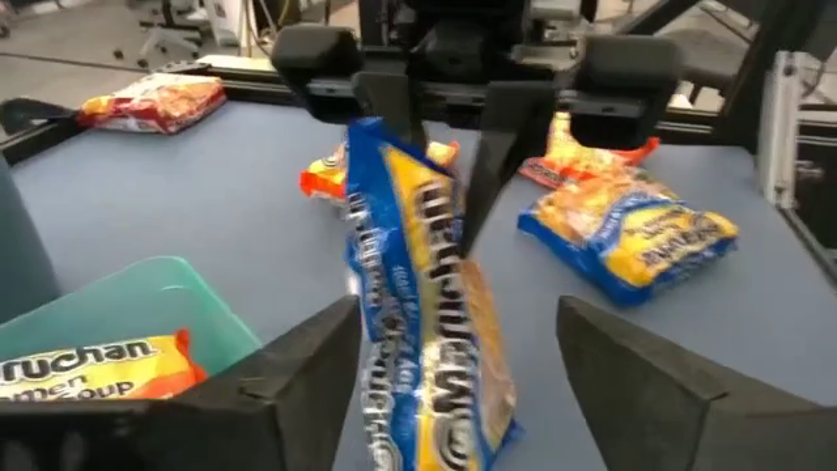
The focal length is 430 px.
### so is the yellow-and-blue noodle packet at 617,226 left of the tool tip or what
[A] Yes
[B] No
[B]

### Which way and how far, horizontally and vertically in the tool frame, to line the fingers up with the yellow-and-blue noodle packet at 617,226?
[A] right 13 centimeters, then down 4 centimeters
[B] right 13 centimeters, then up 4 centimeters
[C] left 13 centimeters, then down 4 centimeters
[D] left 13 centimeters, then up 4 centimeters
[A]

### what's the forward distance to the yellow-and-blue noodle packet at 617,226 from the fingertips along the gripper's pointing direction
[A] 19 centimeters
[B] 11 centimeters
[A]

